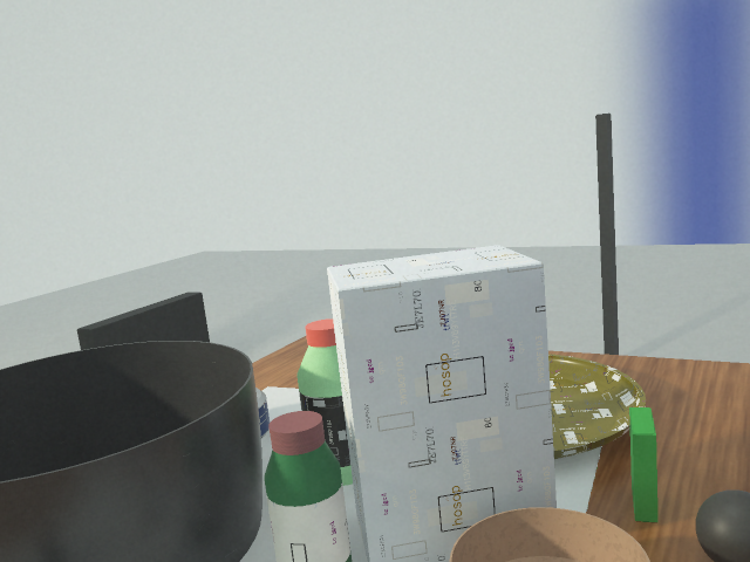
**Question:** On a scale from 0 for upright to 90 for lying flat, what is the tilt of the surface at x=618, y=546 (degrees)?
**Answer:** 5

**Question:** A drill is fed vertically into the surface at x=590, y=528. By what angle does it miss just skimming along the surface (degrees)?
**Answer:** 4

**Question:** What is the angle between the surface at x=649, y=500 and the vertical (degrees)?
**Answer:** 0

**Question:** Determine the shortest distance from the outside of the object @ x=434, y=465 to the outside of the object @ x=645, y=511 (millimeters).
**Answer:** 55

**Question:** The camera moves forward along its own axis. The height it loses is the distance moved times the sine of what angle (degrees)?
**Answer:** 12

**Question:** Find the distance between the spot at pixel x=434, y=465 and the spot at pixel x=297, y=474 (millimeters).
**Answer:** 77

